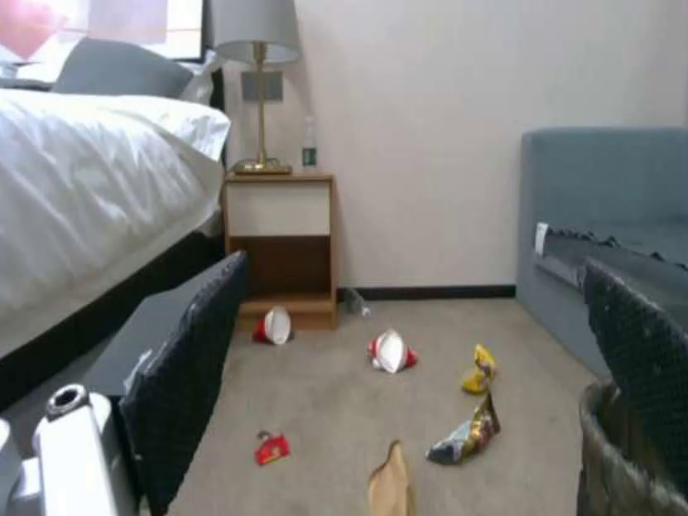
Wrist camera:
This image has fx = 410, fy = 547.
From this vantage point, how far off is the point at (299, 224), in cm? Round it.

139 centimetres from the camera.

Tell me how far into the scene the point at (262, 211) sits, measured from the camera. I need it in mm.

About 1376 millimetres from the camera.

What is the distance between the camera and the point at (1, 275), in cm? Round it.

It's about 54 centimetres away.

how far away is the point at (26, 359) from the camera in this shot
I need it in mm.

636 millimetres from the camera.

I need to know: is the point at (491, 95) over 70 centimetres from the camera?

Yes

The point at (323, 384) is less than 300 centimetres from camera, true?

Yes

